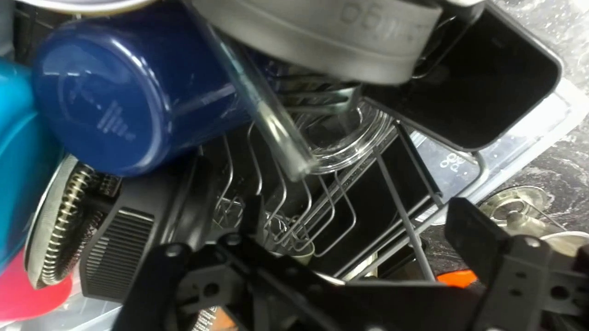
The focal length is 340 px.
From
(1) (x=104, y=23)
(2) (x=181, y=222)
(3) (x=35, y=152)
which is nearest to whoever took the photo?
(1) (x=104, y=23)

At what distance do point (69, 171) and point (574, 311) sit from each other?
0.198 m

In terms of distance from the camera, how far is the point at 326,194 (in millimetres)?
326

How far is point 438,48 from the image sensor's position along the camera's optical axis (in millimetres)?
252

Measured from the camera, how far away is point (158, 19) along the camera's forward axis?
0.130m

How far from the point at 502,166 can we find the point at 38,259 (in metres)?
0.459

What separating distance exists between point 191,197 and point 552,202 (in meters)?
0.512

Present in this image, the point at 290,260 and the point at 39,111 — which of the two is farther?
the point at 39,111

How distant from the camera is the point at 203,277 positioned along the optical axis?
0.363ft

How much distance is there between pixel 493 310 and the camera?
7.5 centimetres

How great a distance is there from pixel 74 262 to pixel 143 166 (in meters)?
0.075

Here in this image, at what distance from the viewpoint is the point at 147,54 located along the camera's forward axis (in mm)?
120

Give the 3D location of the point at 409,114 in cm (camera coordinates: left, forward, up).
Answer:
(-6.3, 18.4, 2.9)

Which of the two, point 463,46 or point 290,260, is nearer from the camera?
point 290,260

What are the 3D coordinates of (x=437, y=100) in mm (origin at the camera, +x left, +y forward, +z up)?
(-99, 234, 46)

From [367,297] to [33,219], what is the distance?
0.141m

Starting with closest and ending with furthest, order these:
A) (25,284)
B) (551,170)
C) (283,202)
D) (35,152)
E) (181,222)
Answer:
(35,152), (181,222), (25,284), (283,202), (551,170)

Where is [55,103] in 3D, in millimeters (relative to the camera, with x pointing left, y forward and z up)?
(93, 132, 25)

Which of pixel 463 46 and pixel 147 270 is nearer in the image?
pixel 147 270

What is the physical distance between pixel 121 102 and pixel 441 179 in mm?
401

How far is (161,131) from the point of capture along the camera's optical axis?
0.127 meters

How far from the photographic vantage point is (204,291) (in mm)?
113

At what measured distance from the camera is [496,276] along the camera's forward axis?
90 millimetres
